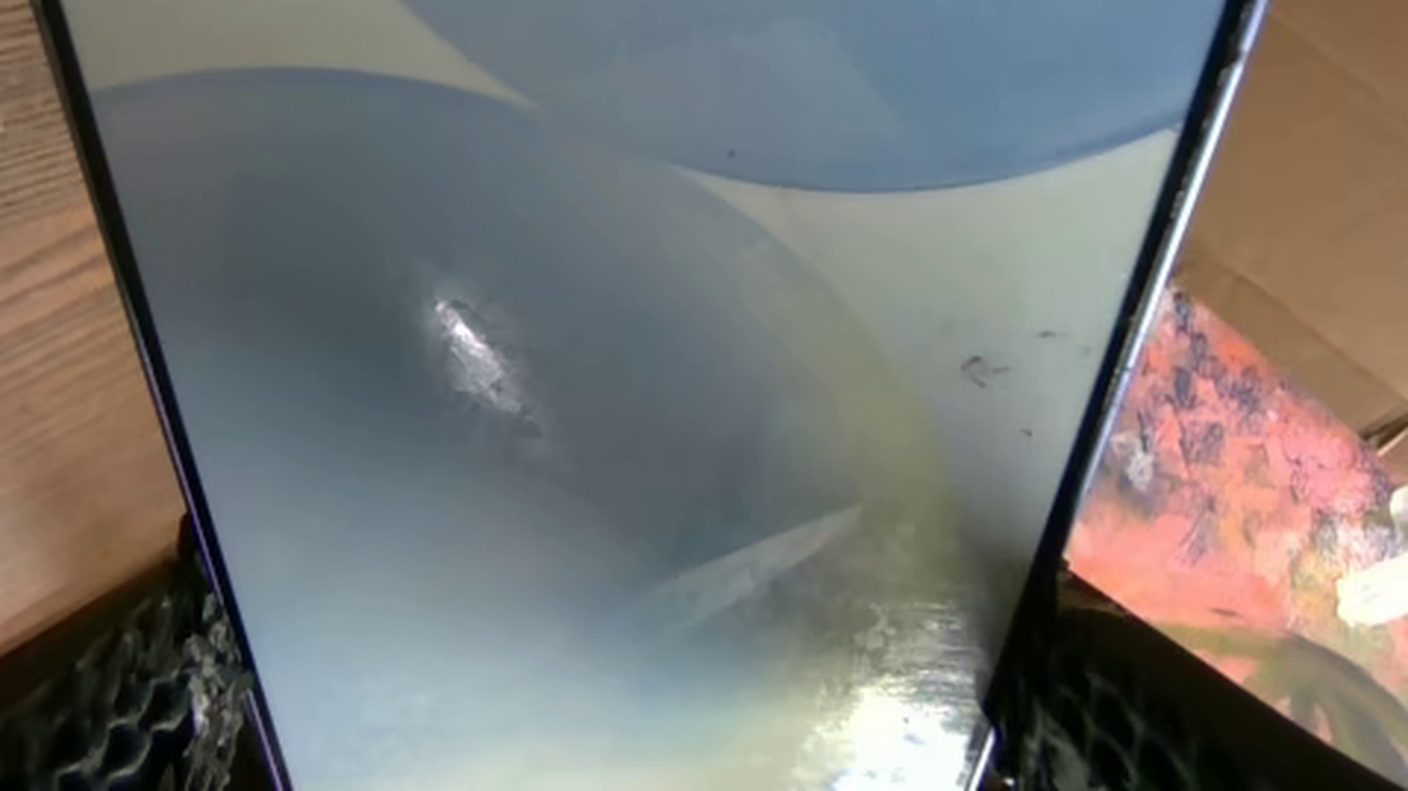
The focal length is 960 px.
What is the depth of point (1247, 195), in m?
0.784
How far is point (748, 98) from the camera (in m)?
0.060
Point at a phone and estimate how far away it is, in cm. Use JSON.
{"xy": [648, 127], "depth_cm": 6.1}
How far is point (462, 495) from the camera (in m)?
0.077
